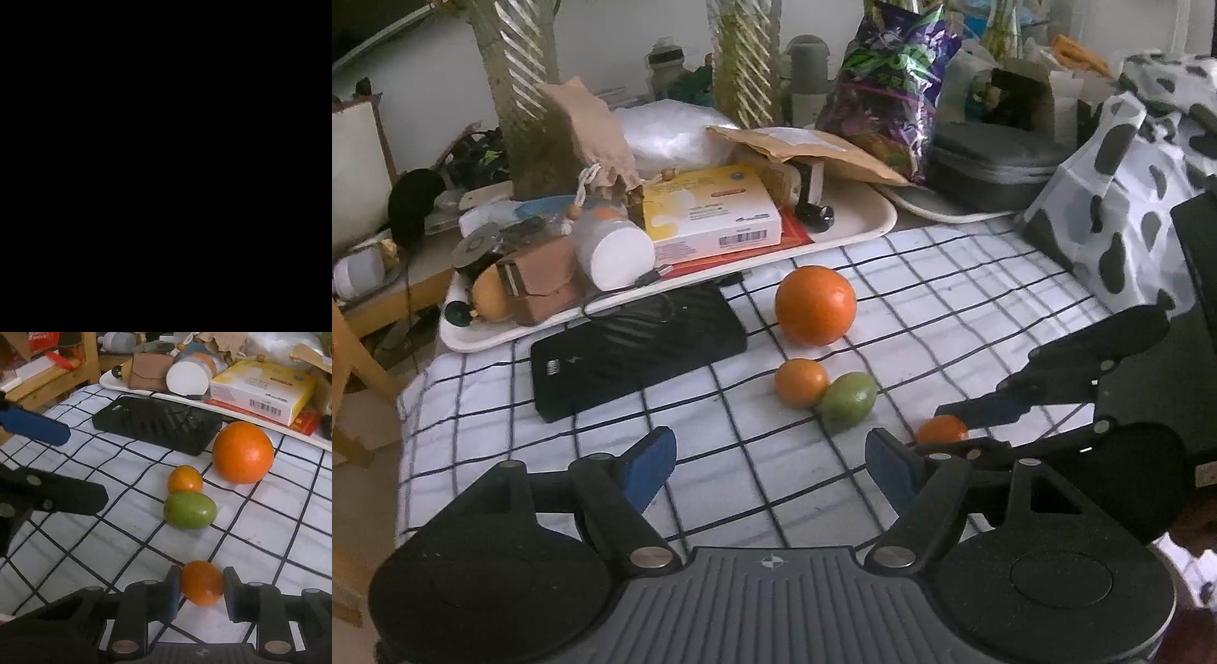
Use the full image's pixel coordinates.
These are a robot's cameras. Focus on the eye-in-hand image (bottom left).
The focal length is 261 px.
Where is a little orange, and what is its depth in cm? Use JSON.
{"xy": [201, 582], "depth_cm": 13.7}
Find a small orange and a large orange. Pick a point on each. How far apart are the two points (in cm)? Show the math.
Small orange: pixel (184, 478), depth ≈ 19.9 cm
Large orange: pixel (242, 453), depth ≈ 19.4 cm
Gap across the image ≈ 4.8 cm
Depth gap = 19.9 - 19.4 = 0.5 cm
Total distance = √(gap across the image² + depth gap²) = √(4.8² + 0.5²) = 4.8 cm
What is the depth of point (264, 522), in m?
0.199
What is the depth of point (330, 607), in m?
0.076
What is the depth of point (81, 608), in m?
0.072
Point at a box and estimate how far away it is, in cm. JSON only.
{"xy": [261, 389], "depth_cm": 27.8}
